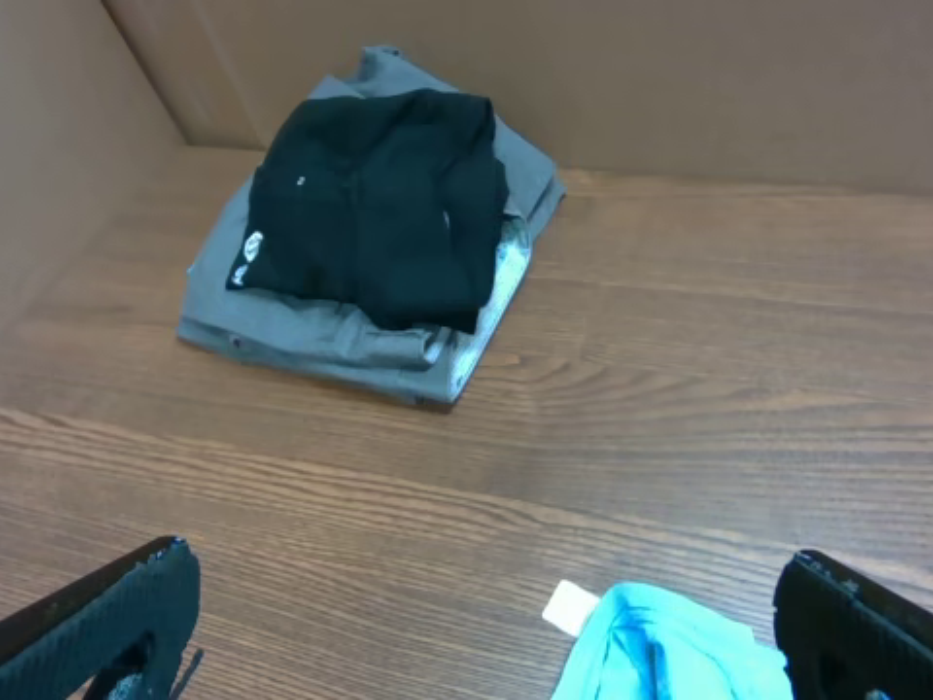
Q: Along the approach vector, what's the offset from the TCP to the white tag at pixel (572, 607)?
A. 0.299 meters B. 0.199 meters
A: B
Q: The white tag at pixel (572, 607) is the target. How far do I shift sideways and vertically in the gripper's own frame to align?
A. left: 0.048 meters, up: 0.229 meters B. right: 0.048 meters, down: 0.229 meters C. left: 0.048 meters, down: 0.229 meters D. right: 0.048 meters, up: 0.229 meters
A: B
